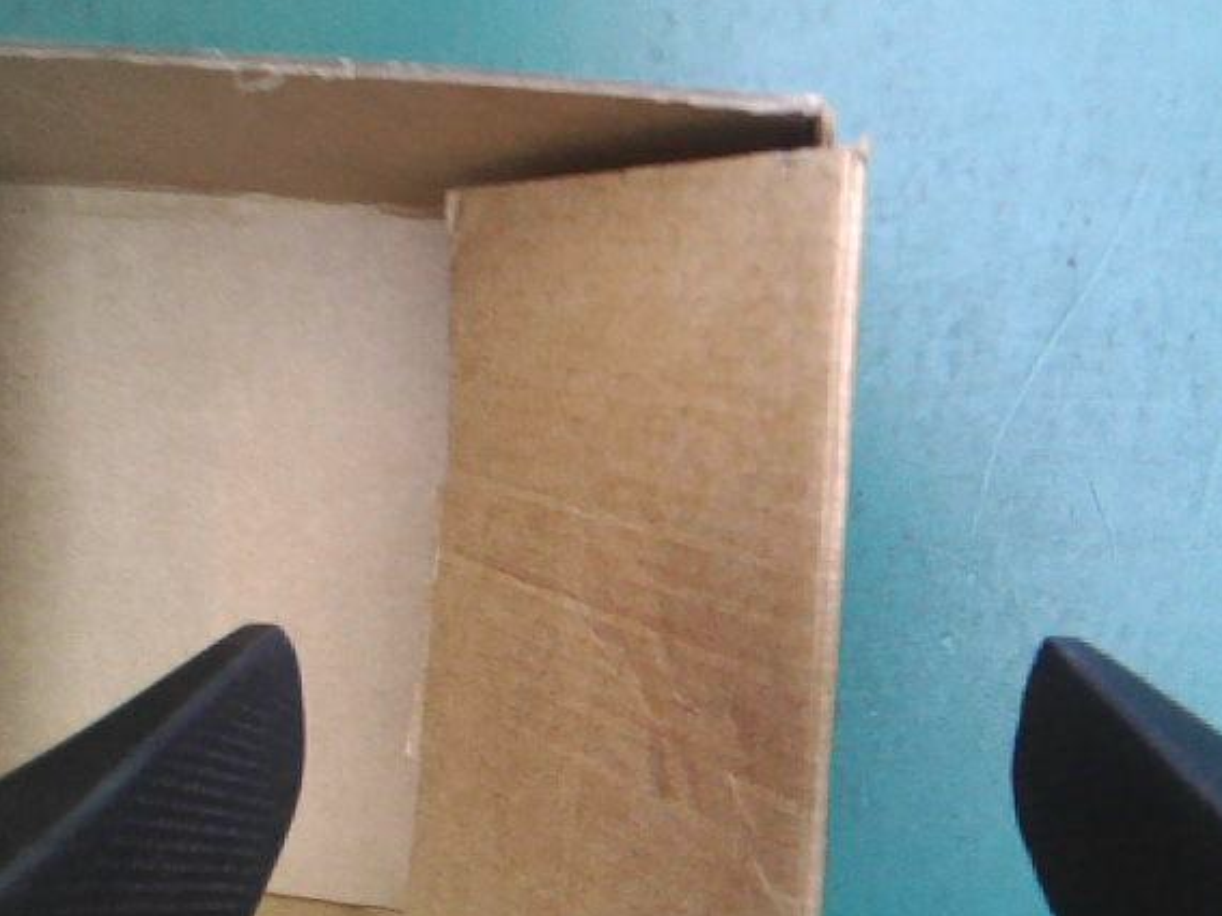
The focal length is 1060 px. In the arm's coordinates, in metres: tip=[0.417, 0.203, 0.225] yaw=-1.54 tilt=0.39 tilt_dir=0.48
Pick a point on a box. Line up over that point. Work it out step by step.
Box: at (520, 531)
Where the gripper would land: (702, 636)
Gap right in the picture ≈ -0.038 m
Gap up in the picture ≈ 0.010 m
Picture right, in the arm's axes = (cos(yaw), sin(yaw)) = (cos(-1.54), sin(-1.54)) = (0.031, -1.000)
Picture up, in the arm's axes = (-sin(yaw), cos(yaw)) = (1.000, 0.031)
Move = gap right × picture right + gap up × picture up = -0.038 × (0.031, -1.000) + 0.010 × (1.000, 0.031) = (0.009, 0.038) m
New position = tip + move = (0.417, 0.203) + (0.009, 0.038) = (0.426, 0.241) m
Length of the move = √(0.009² + 0.038²) = 0.039 m
Lined up already (within 0.02 m)? 0.039 ≥ 0.02, so no
